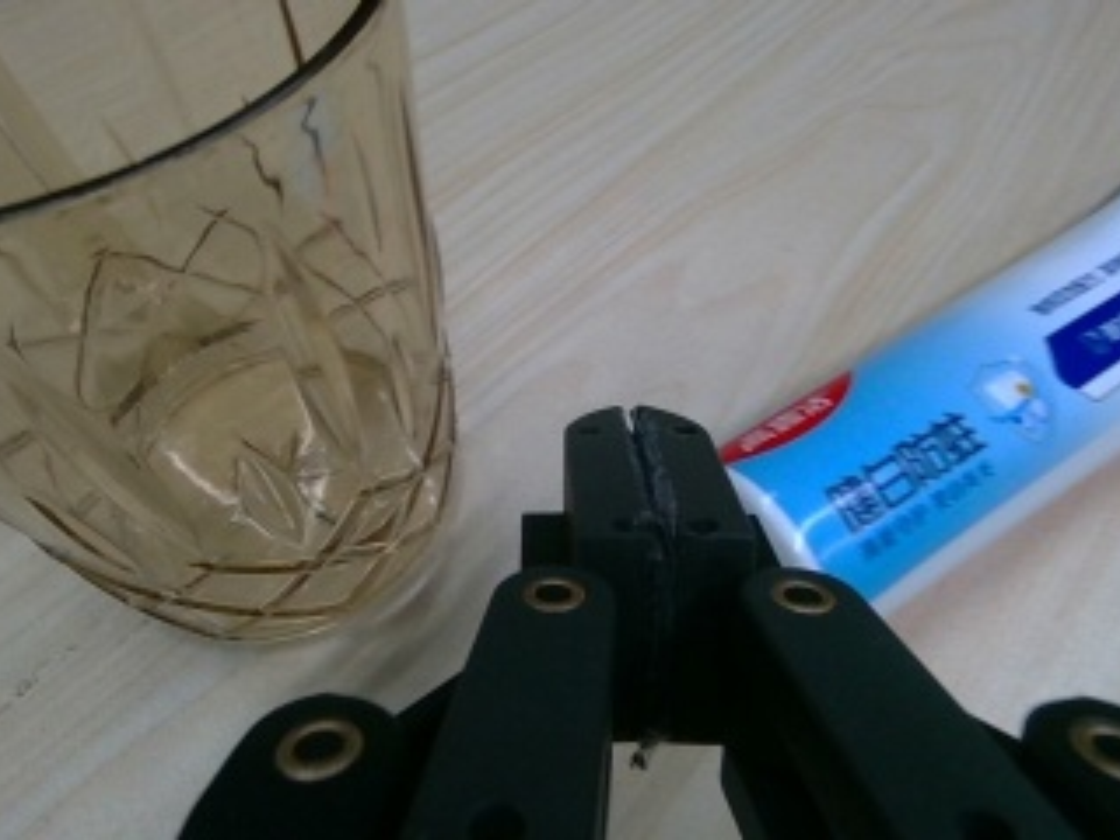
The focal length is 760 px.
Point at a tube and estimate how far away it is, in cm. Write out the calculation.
Position in the image: (1027, 369)
Edge pixels: (973, 293), (1091, 470)
Size in pixels = sqrt((1091 - 973)^2 + (470 - 293)^2) = 213 px
Real size: about 4.4 cm
Depth = focal length * real size / size in pixels = 760 * 4.4 / 213 = 15.7 cm
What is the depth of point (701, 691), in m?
0.08
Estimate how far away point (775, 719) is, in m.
0.06
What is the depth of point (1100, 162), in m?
0.21
